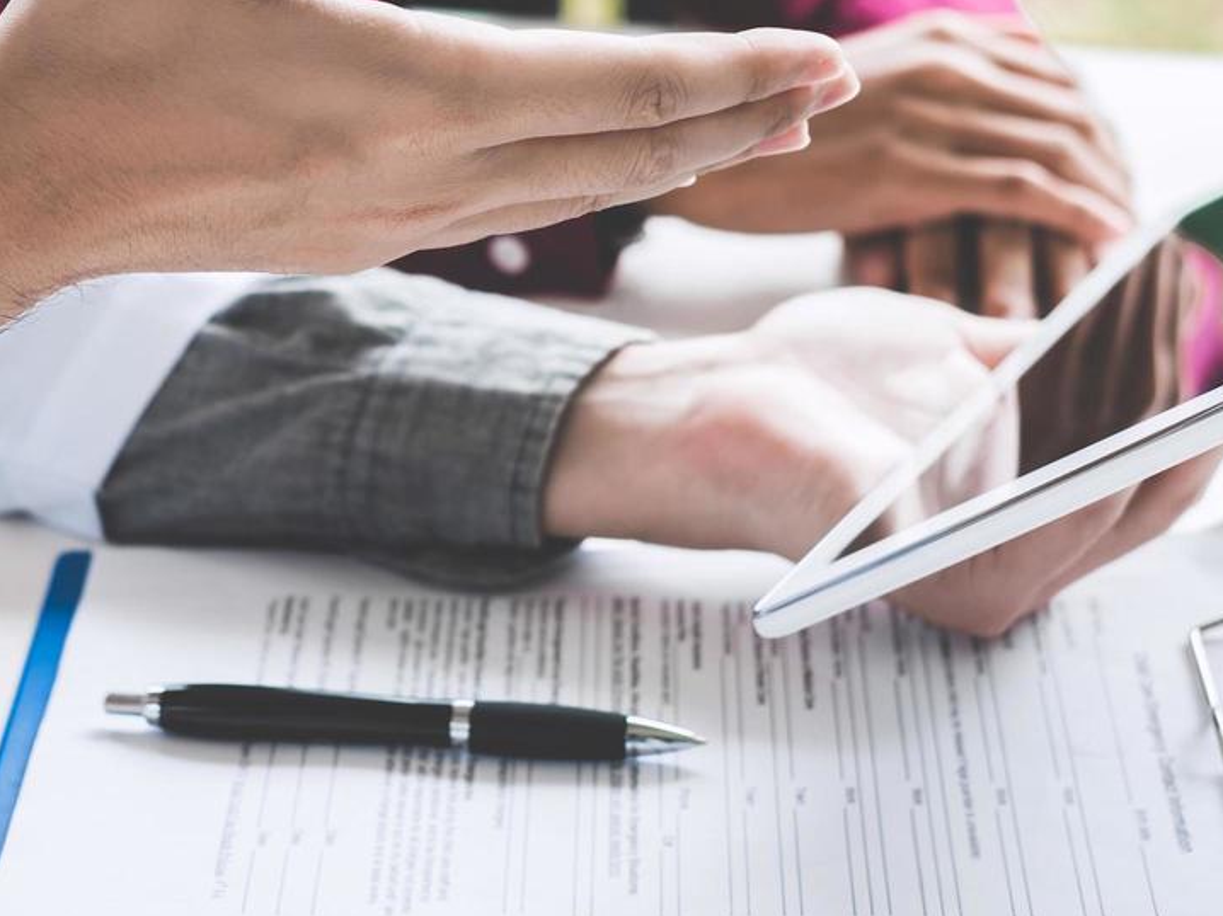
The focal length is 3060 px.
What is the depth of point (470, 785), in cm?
71.3
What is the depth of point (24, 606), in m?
0.799
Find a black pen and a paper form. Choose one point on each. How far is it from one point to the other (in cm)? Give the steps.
Black pen: at (392, 721), depth ≈ 72.2 cm
Paper form: at (661, 850), depth ≈ 69.0 cm
Difference in the image plane ≈ 6.6 cm
Depth difference = 72.2 - 69.0 = 3.2 cm
Total distance = √(difference in the image plane² + depth difference²) = √(6.6² + 3.2²) = 7.3 cm
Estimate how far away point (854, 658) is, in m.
0.761
